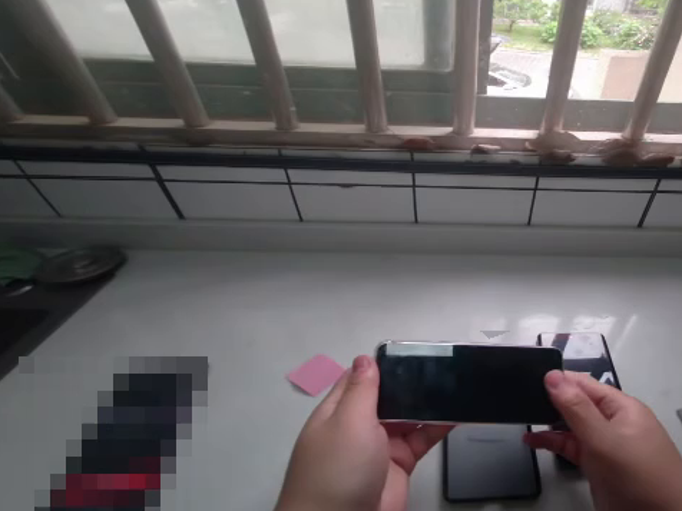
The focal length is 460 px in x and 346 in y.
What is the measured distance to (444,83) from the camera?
44.4 centimetres

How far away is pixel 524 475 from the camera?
381 mm

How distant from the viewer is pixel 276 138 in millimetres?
556

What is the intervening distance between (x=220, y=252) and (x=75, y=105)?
0.900 feet

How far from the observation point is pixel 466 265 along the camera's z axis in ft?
1.950

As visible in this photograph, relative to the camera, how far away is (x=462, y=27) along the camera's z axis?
393mm

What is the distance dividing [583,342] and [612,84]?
5.804 metres

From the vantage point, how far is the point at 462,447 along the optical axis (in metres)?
0.413

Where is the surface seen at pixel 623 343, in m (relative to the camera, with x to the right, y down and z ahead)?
(0.300, 0.133, 0.457)

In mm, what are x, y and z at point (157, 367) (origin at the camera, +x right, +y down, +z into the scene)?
(-148, 125, 493)

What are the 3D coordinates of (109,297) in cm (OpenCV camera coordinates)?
(-27.1, 6.1, 70.4)

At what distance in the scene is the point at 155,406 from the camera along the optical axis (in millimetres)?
492

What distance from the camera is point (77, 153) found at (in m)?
0.627

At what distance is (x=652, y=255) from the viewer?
0.528 m

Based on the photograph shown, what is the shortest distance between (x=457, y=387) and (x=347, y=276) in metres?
0.247
